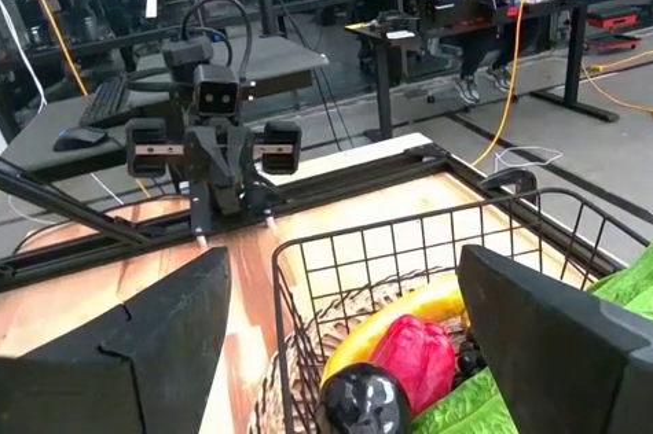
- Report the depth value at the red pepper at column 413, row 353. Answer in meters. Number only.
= 0.331
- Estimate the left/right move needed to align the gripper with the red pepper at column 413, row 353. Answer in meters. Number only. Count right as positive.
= +0.066
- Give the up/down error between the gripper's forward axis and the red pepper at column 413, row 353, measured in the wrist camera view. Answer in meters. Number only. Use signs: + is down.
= +0.178
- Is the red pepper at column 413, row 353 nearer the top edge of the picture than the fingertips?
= no
